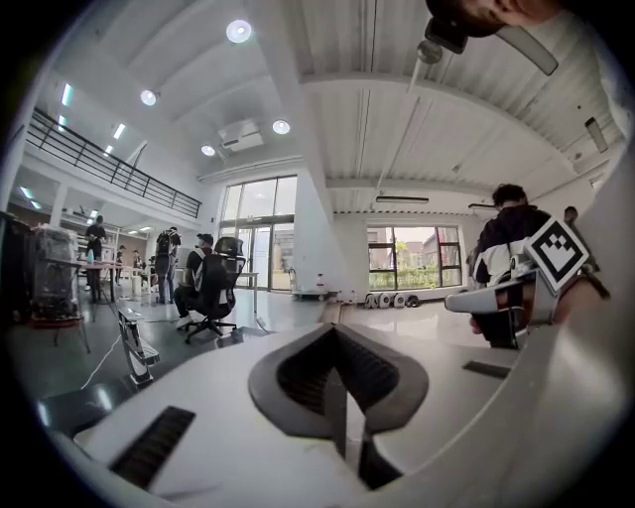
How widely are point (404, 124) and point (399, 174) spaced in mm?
992

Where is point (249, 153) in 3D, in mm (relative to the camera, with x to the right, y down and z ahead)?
(-2362, -3115, 3945)

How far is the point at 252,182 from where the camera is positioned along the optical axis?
4.582 meters

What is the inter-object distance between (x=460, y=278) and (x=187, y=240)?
347.41 inches

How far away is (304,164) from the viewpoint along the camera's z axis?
13.672ft

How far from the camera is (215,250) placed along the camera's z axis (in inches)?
47.37

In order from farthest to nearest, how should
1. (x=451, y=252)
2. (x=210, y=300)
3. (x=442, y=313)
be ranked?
1. (x=451, y=252)
2. (x=442, y=313)
3. (x=210, y=300)

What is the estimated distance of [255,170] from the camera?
4.191 metres

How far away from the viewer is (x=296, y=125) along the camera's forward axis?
1.162 meters

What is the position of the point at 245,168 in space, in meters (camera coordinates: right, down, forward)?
(-2.465, -2.618, 4.019)

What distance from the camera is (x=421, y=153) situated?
1.625m

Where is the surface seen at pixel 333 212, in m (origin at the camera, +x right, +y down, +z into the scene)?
(0.275, -1.090, 4.122)

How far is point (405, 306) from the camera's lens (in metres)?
3.418

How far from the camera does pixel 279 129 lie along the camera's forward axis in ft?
9.995

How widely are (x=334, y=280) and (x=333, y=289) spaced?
23.9cm

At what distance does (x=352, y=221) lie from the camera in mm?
4093

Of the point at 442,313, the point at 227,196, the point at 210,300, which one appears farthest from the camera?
the point at 227,196

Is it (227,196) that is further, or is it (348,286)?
(227,196)

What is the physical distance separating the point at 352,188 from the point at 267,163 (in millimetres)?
3172

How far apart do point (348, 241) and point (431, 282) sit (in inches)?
111.00

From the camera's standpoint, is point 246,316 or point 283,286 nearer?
point 246,316

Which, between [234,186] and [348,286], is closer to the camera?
[348,286]

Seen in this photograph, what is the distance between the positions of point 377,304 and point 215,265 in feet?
11.467
